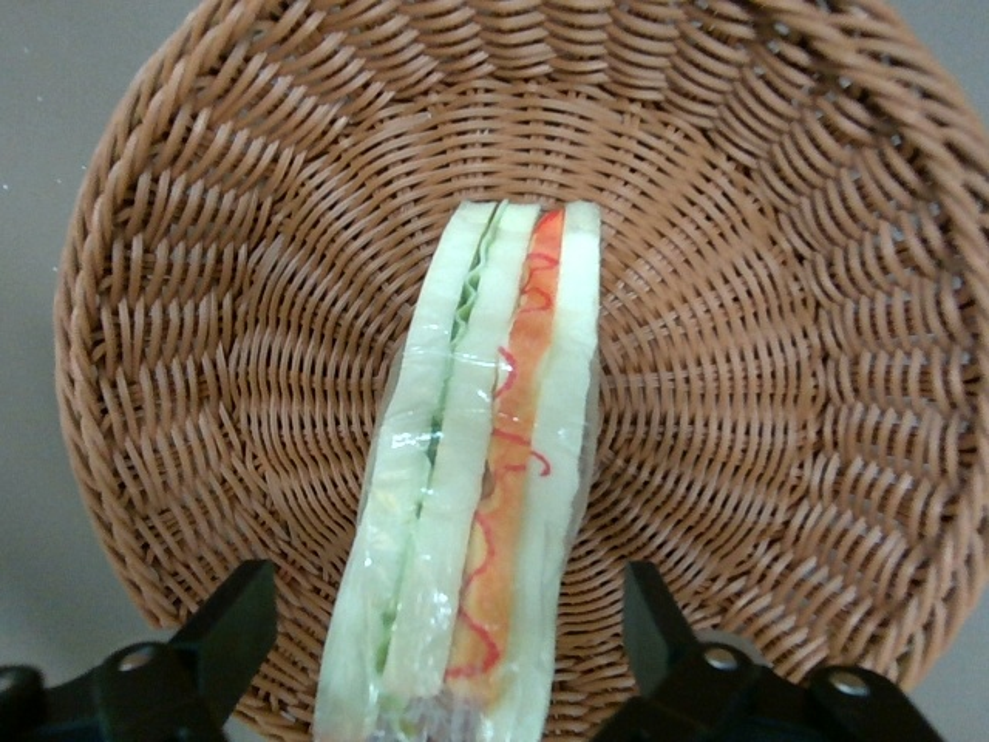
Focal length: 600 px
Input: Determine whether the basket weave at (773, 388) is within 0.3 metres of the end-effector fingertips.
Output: Yes
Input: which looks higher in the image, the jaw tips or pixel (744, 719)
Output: The jaw tips
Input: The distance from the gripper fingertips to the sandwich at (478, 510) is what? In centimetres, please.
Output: 3.8
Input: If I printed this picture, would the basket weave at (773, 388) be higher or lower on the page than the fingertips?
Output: Higher
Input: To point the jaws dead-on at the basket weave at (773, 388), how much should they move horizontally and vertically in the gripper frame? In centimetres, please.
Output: right by 10.7 / up by 4.1
